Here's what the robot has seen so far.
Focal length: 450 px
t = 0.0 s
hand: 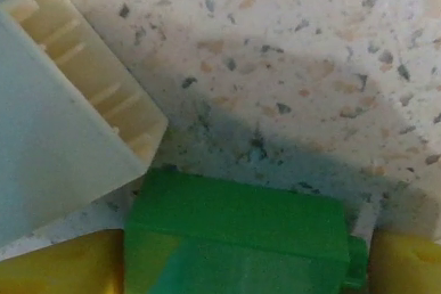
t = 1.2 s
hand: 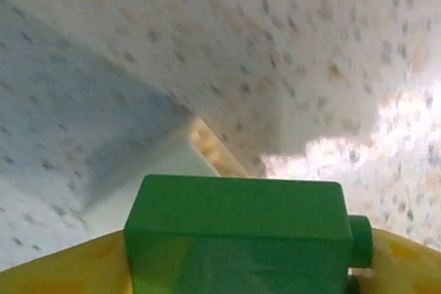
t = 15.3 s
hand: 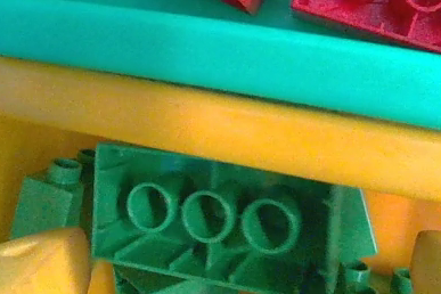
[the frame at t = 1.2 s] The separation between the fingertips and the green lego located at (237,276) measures 16 mm.
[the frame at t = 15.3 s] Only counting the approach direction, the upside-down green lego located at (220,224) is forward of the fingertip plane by 12 mm.
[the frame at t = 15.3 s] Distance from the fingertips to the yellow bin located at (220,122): 39 mm.
